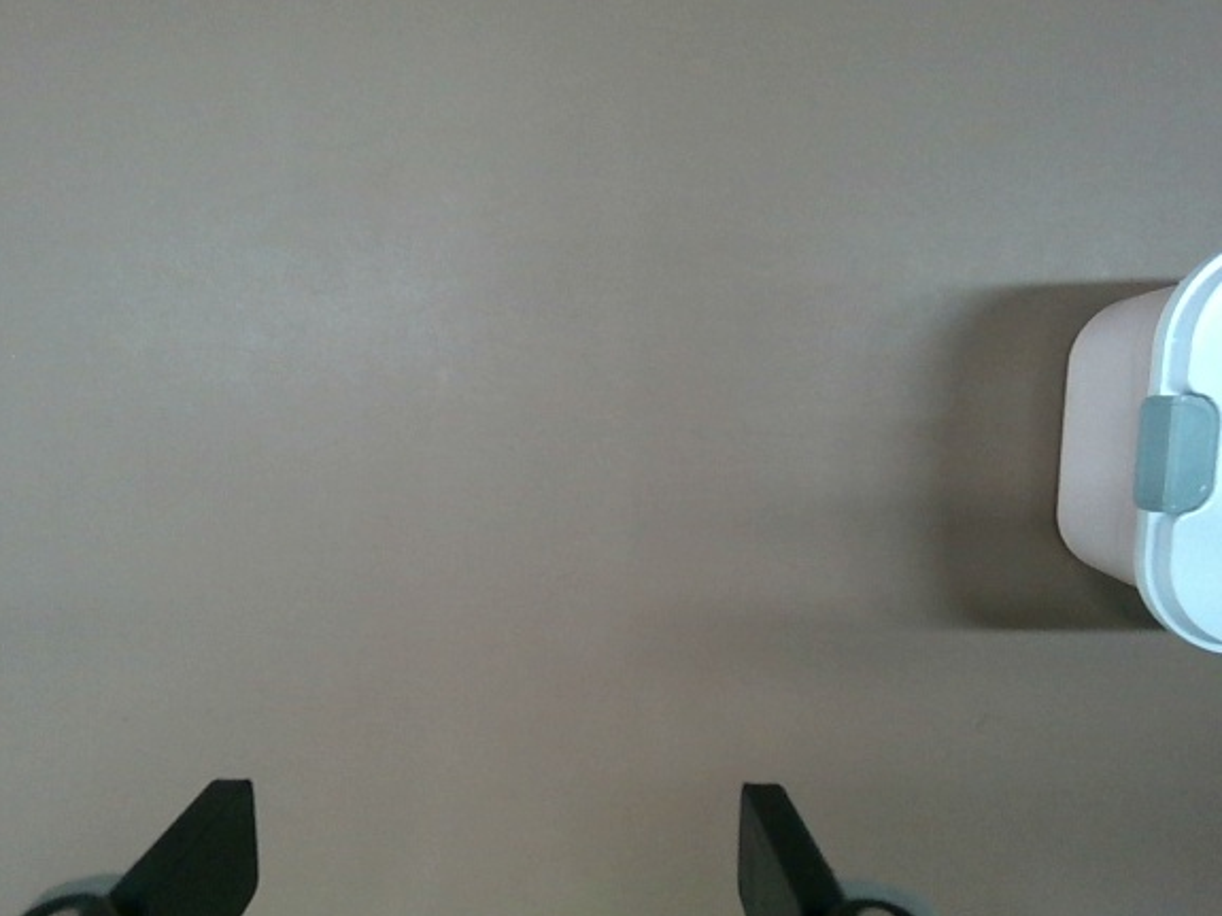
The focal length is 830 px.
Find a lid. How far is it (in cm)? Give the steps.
Location: (1182, 421)
Endpoints: (1178, 287), (1178, 634)
Span in the image = 634 - 287 = 347 px
Actual span ≈ 19.6 cm
Depth = focal length · actual span / span in the image = 830 · 19.6 / 347 = 46.9 cm
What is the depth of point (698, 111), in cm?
58.3
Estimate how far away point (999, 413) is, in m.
0.607
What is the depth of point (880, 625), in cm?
63.4
